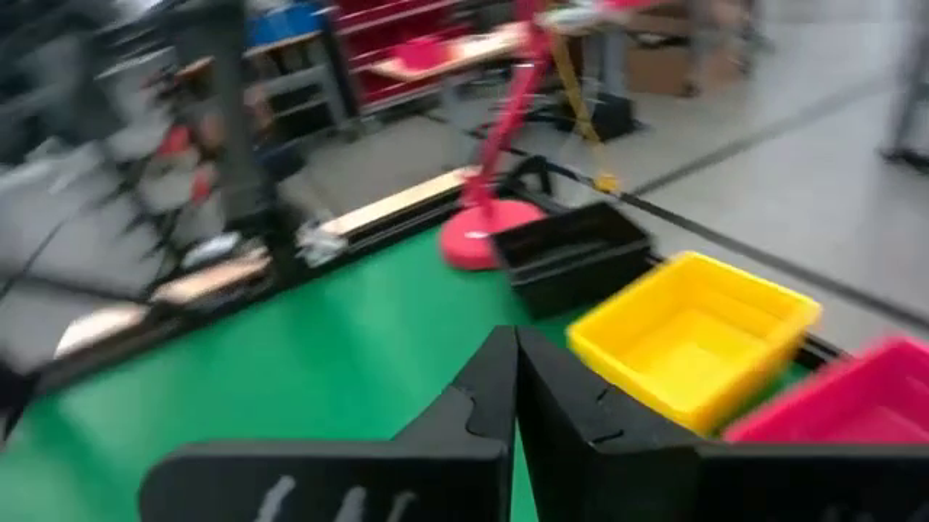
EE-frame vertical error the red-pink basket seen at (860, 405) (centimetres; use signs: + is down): +14.5
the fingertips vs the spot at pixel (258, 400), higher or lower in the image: higher
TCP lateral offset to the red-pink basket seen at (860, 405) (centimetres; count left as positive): -25.6
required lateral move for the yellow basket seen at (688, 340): right
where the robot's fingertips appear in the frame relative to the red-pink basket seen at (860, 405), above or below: above
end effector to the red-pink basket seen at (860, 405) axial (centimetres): 16.5
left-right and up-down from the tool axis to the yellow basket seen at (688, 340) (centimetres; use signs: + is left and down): -18.9, +15.6
